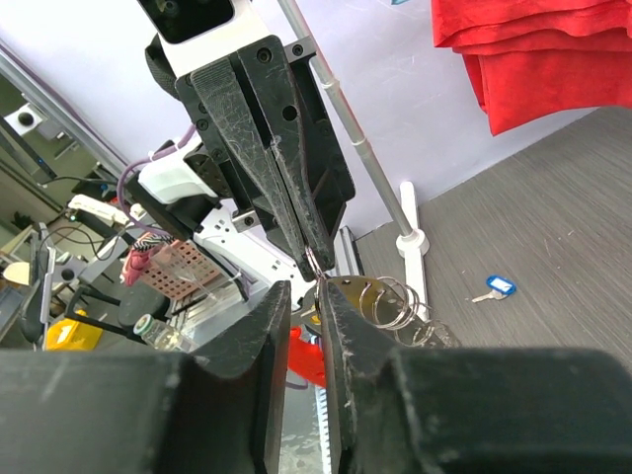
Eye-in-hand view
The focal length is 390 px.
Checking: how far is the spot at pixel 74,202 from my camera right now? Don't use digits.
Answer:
Fifty-two inches
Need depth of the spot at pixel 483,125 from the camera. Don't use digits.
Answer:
Thirty-one inches
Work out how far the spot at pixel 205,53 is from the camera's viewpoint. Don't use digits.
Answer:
Eight inches
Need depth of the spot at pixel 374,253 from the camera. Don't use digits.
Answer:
Thirty-two inches
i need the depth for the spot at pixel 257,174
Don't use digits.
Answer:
Seven inches
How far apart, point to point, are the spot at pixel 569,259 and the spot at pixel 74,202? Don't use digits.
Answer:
Fifty-five inches
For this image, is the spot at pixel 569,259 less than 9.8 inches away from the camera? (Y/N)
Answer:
N
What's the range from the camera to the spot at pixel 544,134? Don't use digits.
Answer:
Thirty inches
